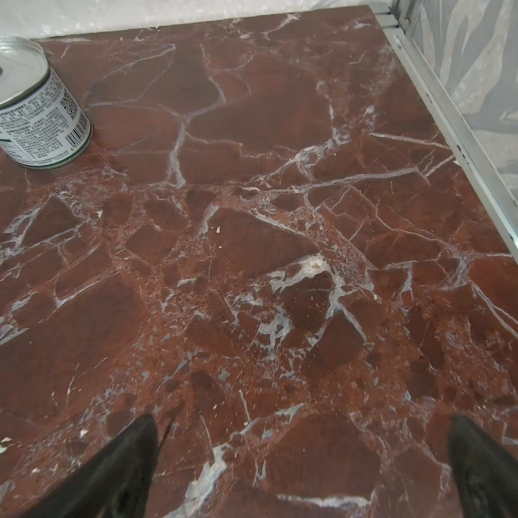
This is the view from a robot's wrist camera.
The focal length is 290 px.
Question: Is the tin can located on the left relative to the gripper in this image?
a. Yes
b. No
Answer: a. Yes

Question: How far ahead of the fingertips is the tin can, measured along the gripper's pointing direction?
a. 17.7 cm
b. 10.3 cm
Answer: a. 17.7 cm

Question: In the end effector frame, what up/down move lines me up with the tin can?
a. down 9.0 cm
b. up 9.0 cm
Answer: b. up 9.0 cm

